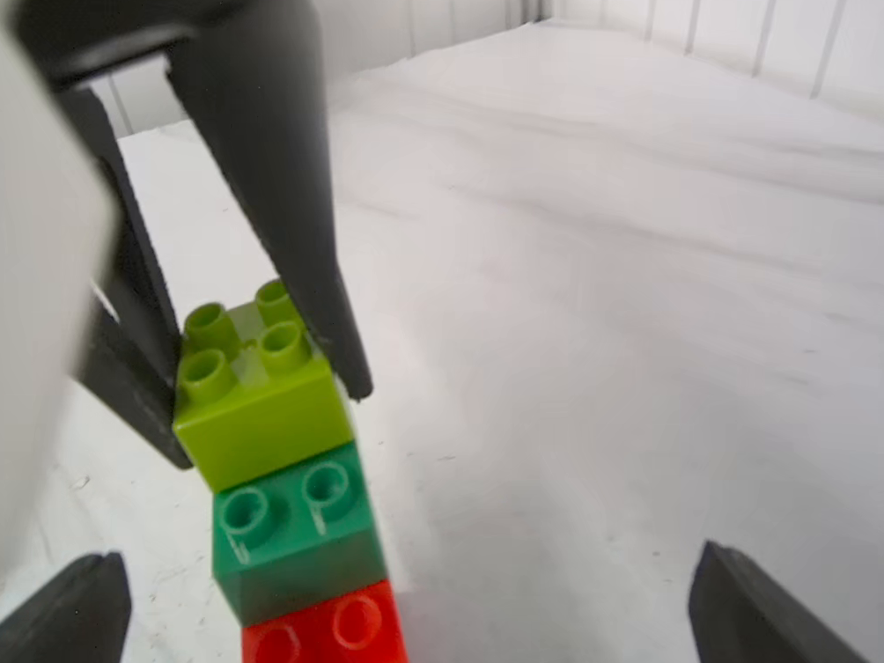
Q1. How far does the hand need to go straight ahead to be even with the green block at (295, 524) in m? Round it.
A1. About 0.02m, forward only.

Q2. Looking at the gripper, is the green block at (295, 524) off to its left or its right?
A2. My answer: left.

